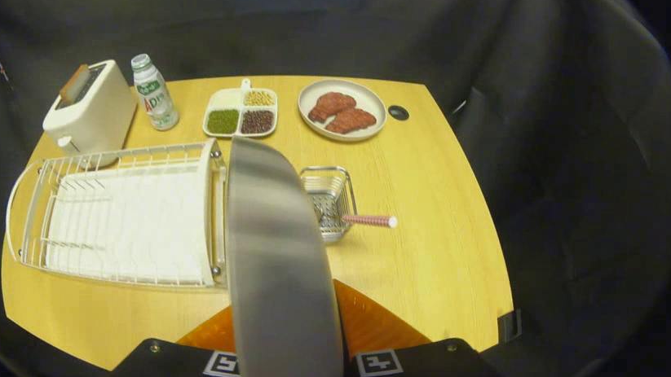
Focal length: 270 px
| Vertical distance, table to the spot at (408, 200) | 0.0 inches |
